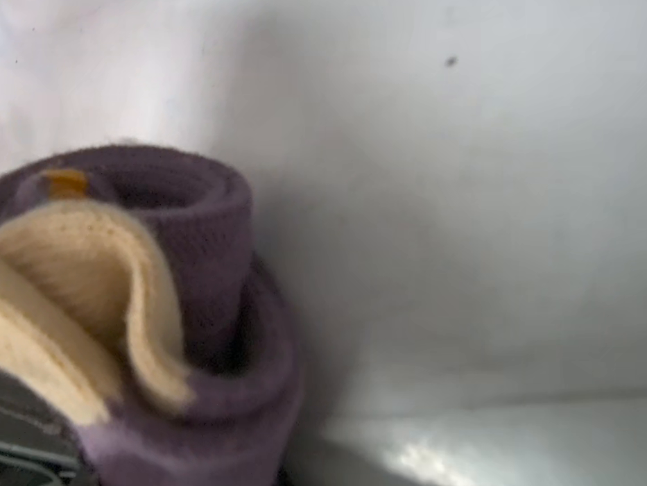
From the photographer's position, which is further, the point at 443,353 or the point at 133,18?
the point at 133,18

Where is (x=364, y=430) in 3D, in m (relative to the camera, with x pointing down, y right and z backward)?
(0.029, 0.005, -0.085)

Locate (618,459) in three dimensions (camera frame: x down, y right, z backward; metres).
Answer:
(0.021, 0.029, -0.063)

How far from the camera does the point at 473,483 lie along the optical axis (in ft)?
0.241

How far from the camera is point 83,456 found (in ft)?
0.263

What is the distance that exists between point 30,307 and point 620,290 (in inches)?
2.78

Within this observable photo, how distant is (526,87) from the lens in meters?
0.062

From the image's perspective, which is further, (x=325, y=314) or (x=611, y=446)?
(x=325, y=314)

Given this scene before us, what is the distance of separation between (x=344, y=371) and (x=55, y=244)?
53mm

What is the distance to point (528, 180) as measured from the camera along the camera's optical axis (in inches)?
2.49

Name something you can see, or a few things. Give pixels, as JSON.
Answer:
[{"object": "rolled socks", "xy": [219, 275]}]

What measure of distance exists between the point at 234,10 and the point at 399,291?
6.2 centimetres

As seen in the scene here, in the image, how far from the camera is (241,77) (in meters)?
0.094

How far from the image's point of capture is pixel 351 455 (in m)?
0.087

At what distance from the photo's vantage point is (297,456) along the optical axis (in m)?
0.096

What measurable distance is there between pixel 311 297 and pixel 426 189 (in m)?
0.029

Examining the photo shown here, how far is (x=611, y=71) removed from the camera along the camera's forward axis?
0.058 meters

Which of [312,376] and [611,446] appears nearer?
[611,446]
